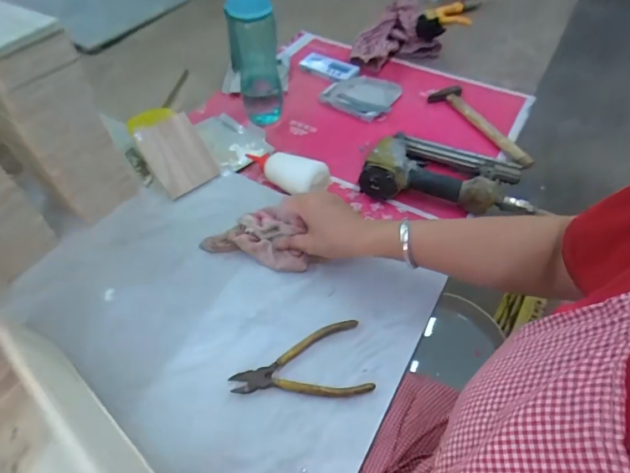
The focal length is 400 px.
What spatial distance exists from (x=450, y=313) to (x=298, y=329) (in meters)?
0.505

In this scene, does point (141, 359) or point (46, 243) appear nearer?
point (141, 359)

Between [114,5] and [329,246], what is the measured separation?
121.6 centimetres

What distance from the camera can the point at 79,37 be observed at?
1316 mm

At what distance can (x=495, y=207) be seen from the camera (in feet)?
1.962

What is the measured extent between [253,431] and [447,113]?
0.684 meters

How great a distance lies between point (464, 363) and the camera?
2.796 feet

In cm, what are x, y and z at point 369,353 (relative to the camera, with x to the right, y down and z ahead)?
(6.4, 13.6, 46.9)

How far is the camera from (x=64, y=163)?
0.507 metres

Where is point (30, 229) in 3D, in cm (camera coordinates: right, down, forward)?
(-37.0, -1.0, 52.2)

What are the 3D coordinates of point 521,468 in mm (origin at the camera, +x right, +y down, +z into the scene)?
(102, 114, 198)

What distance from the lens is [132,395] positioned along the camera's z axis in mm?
434

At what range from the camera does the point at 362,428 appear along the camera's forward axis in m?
0.422

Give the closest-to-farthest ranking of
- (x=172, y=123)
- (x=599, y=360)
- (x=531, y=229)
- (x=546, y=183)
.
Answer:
(x=599, y=360) → (x=531, y=229) → (x=172, y=123) → (x=546, y=183)

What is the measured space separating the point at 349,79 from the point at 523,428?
2.585 ft

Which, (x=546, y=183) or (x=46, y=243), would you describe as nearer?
(x=46, y=243)

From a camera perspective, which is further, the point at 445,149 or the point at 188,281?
the point at 445,149

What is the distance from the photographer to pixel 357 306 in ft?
1.645

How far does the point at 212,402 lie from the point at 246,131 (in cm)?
50.4

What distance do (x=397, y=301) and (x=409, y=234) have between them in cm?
9.9

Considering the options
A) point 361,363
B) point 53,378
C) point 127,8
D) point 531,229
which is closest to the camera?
point 53,378

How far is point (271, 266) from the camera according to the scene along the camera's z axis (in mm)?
537

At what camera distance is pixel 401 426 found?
0.485 metres
